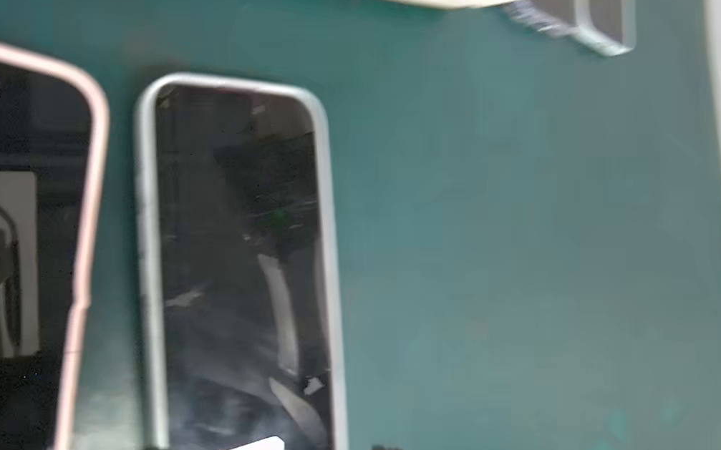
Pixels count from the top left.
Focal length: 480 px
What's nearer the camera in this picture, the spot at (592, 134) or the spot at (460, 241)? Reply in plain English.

The spot at (460, 241).

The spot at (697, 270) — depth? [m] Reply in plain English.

Approximately 0.497 meters.

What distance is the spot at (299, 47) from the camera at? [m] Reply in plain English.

0.204 meters or so.

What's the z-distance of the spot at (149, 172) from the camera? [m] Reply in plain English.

That's 0.155 meters.

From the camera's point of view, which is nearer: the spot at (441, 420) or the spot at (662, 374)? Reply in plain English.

Closer: the spot at (441, 420)

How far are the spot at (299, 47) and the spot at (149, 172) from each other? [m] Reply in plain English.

Approximately 0.087 meters.

